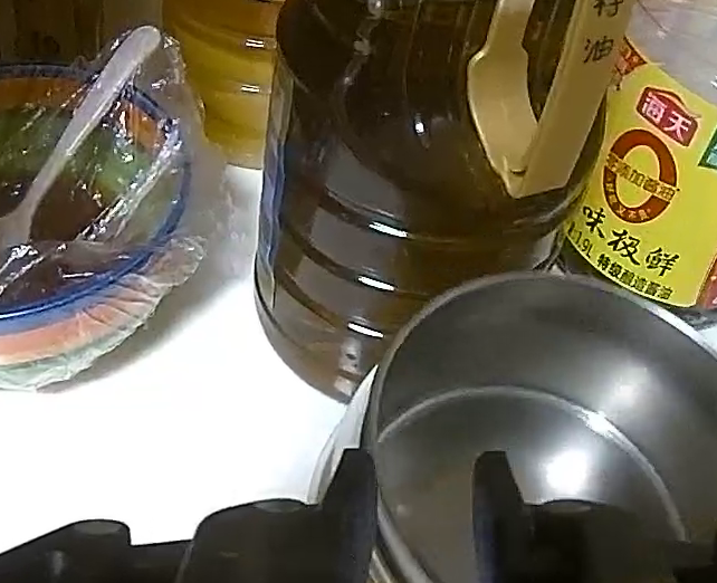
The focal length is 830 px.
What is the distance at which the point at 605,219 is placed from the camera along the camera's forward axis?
33.5 centimetres

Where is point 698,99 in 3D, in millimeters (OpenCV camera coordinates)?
(122, -69, 277)

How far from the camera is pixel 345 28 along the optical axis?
0.22 metres

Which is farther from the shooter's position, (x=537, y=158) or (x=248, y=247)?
(x=248, y=247)

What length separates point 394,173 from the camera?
0.23m

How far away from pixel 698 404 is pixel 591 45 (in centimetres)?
9.9

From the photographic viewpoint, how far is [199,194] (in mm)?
298

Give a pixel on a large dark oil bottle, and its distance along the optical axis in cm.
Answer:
(452, 60), 21.8 cm

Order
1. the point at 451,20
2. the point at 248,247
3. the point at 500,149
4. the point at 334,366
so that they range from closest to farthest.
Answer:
the point at 451,20 → the point at 500,149 → the point at 334,366 → the point at 248,247

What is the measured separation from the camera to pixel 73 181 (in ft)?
1.03

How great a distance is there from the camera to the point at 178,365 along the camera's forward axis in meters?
0.32

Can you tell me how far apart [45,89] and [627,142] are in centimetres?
23.7

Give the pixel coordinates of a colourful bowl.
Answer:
[5,228]

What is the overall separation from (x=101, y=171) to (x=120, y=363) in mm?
75

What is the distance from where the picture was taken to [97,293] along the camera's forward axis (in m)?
0.26

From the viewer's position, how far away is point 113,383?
307 mm

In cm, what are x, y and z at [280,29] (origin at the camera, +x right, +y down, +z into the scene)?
(-2.4, -7.8, 24.1)

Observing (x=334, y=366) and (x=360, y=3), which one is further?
(x=334, y=366)

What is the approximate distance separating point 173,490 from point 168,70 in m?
0.16
